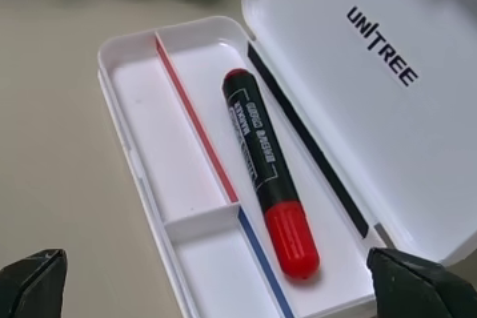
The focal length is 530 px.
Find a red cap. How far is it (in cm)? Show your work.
Pixel: (287, 224)
Edges: (280, 204), (305, 279)
Apparent size = sqrt((305 - 280)^2 + (279 - 204)^2) = 79 px
Physical size: about 3.4 cm
Depth = focal length * physical size / apparent size = 530 * 3.4 / 79 = 22.8 cm
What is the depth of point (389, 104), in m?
0.222
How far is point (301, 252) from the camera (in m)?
0.215
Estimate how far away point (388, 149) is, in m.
0.222
